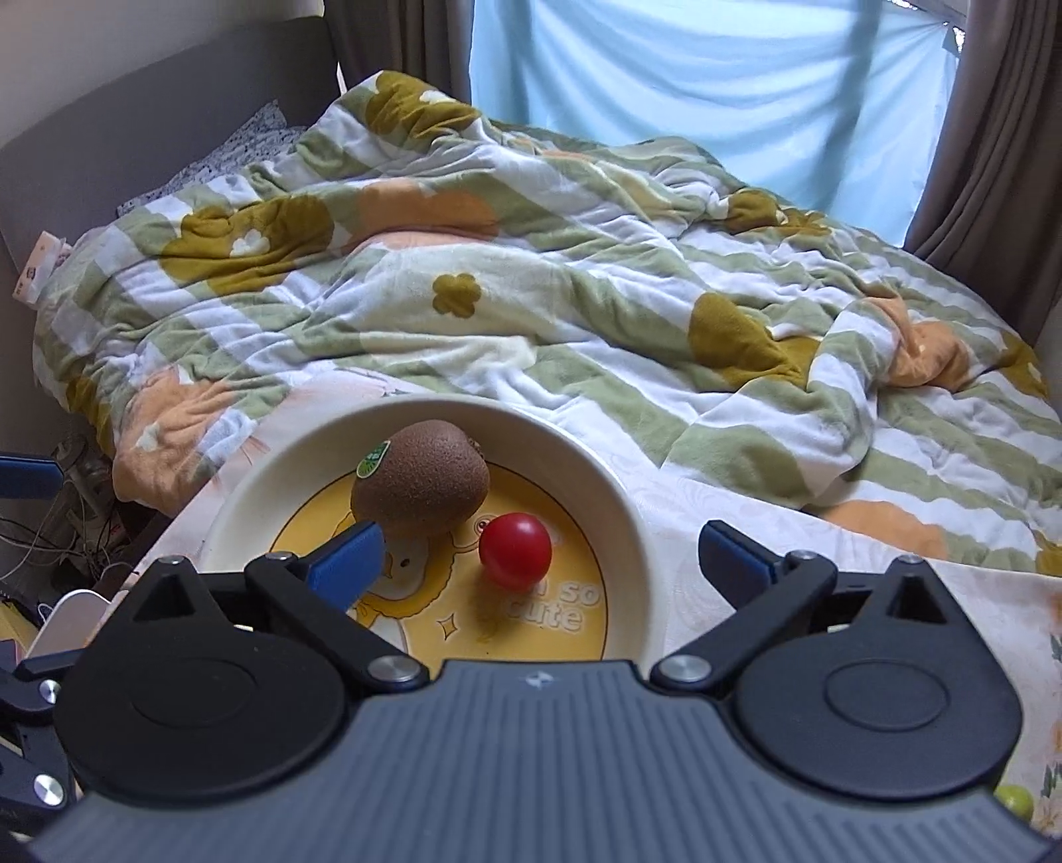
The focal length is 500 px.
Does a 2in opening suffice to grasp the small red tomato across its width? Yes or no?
Yes.
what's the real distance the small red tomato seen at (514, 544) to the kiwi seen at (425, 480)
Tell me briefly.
Roughly 1.7in in a straight line.
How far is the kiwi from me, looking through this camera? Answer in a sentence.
It's 7.6in away.
